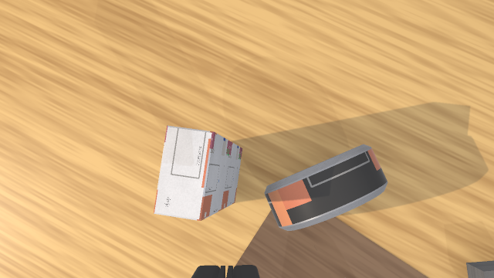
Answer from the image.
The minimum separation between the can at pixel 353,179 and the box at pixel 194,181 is 2.6 cm.
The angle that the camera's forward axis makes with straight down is 8°.
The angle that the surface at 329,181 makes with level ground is 1°.
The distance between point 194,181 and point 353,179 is 10.6 cm.
